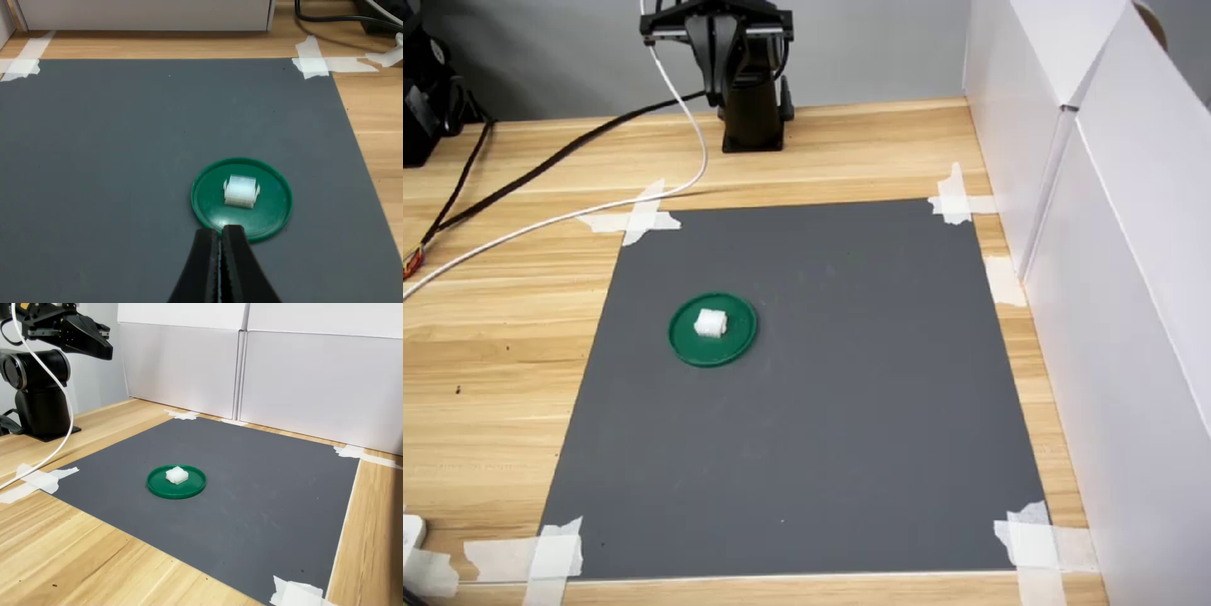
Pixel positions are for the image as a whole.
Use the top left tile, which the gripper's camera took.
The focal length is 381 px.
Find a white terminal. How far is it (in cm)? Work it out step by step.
Position in the image: (241, 191)
Edges: (223, 189), (259, 194)
Apparent size = √((259 - 223)² + (194 - 189)²) = 36 px
Real size ≈ 3.0 cm
Distance from the camera = focal length × real size / apparent size = 381 × 3.0 / 36 = 31.8 cm
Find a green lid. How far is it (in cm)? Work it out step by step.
Position in the image: (273, 208)
Edges: (194, 182), (291, 212)
Apparent size = √((291 - 194)² + (212 - 182)²) = 102 px
Real size ≈ 8.6 cm
Distance from the camera = focal length × real size / apparent size = 381 × 8.6 / 102 = 32.1 cm
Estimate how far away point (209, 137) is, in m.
0.395
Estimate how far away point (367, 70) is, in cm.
44.9
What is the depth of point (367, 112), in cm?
40.0
